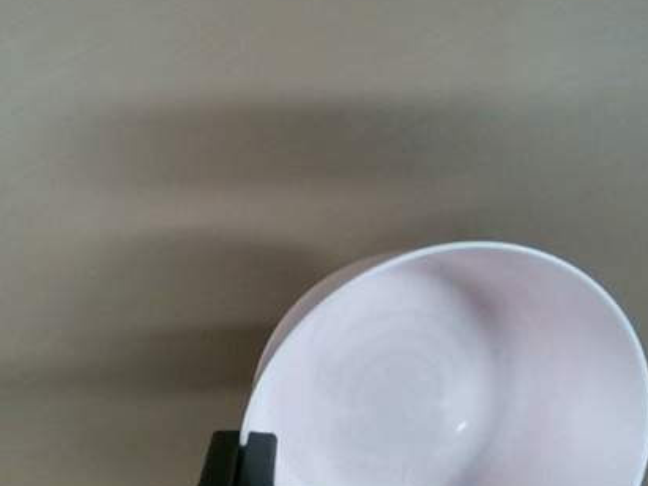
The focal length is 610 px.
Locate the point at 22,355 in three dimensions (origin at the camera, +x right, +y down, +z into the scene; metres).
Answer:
(-0.109, 0.041, 0.211)

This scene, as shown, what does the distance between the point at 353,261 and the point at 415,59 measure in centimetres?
7.8

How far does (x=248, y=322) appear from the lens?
230mm

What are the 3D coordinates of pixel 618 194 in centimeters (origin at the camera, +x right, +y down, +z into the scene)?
(12.0, -1.9, 25.9)

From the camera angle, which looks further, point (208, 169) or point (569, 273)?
point (208, 169)

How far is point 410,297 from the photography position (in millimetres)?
213

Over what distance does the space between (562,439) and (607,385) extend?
25 mm

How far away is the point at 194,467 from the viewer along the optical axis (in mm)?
235

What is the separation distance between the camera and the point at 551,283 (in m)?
0.184

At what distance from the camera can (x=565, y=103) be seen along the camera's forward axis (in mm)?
245

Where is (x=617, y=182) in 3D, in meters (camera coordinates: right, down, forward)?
(0.119, -0.024, 0.257)

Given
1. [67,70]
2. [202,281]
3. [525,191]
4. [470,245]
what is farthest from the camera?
[525,191]

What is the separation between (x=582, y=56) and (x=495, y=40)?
3.7cm

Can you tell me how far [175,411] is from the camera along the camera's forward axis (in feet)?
0.751

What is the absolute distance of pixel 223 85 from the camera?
0.212 metres

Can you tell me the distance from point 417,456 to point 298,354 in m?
0.058

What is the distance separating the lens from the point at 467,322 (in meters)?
0.215

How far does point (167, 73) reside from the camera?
0.679 feet

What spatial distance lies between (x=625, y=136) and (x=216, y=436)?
20.1 centimetres

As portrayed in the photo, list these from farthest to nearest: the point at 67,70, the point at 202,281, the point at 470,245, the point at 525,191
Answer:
the point at 525,191 > the point at 202,281 > the point at 67,70 > the point at 470,245

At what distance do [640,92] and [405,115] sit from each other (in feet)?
0.324

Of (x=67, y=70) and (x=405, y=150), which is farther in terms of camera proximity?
(x=405, y=150)

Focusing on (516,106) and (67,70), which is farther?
(516,106)
